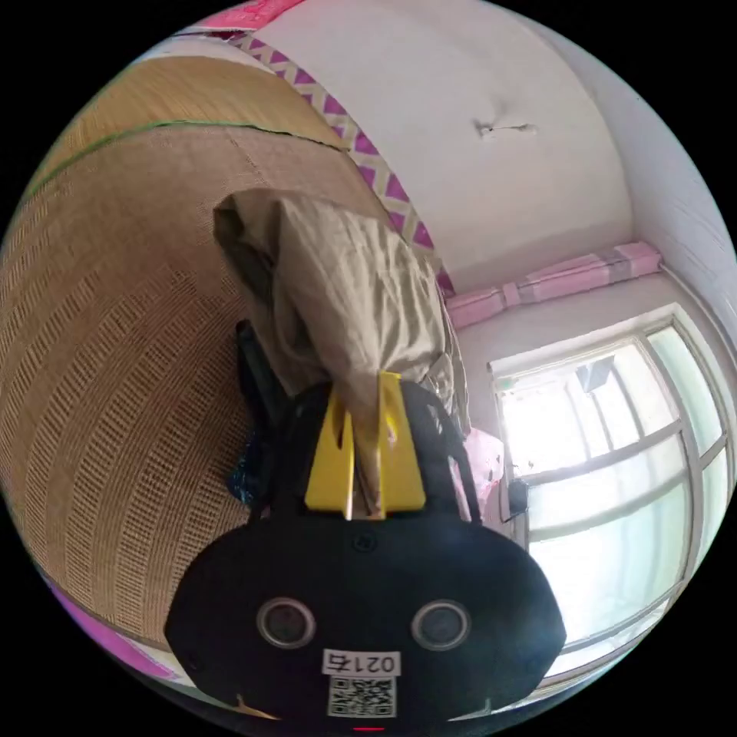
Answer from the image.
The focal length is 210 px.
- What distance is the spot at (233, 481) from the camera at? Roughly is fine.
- ~28 centimetres
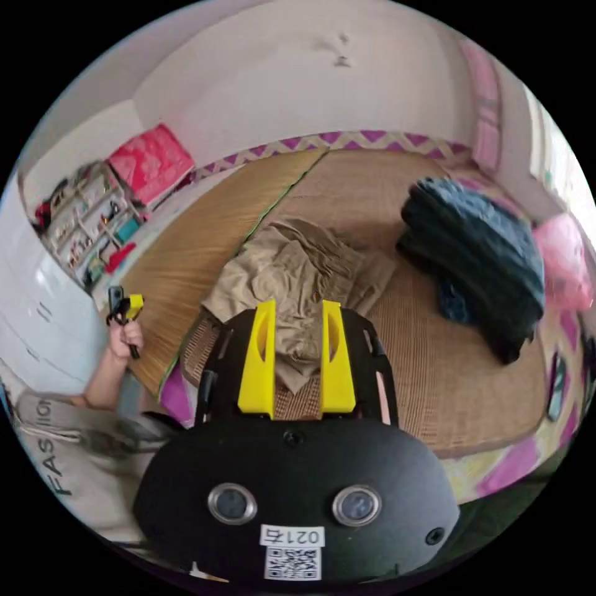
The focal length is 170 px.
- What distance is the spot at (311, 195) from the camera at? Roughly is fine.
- ~88 centimetres
